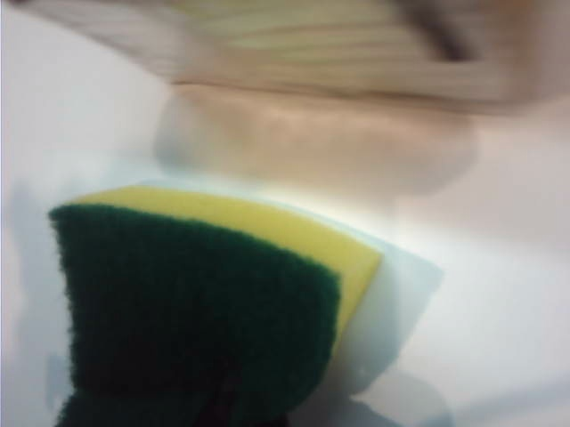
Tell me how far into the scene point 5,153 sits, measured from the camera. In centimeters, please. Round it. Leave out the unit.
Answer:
16
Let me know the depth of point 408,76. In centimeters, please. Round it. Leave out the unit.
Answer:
7
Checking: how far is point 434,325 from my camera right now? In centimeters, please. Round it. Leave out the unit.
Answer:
8
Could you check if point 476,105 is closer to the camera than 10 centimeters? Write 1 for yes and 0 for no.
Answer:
1
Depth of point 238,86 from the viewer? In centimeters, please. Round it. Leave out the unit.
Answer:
10
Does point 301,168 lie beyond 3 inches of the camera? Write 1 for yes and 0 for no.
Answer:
1
